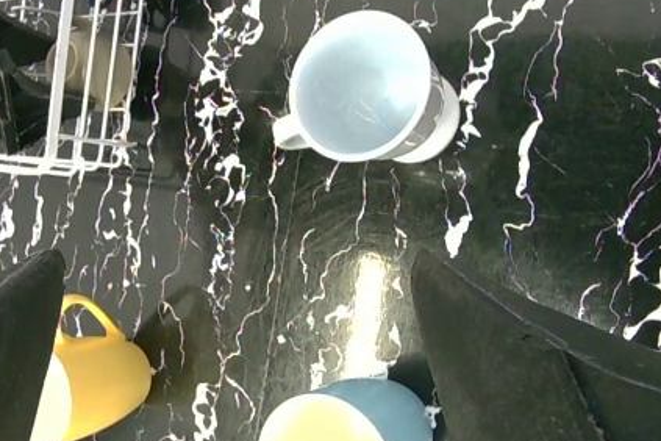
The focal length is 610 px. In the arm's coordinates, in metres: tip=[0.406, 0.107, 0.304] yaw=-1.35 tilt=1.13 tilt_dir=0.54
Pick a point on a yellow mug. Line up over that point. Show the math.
Yellow mug: at (97, 380)
Going straight down, the gripper lands at: (495, 274)
Error right in the image ≈ -0.286 m
Error up in the image ≈ -0.078 m
Image right, in the arm's axes = (cos(yaw), sin(yaw)) = (cos(-1.35), sin(-1.35)) = (0.219, -0.976)
Image up, in the arm's axes = (-sin(yaw), cos(yaw)) = (0.976, 0.219)
Move = error right · image right + error up · image up = -0.286 · (0.219, -0.976) + (-0.078) · (0.976, 0.219) = (-0.139, 0.262) m
New position = tip + move = (0.406, 0.107) + (-0.139, 0.262) = (0.267, 0.369) m
Distance to move = √((-0.139)² + 0.262²) = 0.297 m
Lined up to begin with (within 0.02 m)? 0.297 ≥ 0.02, so no
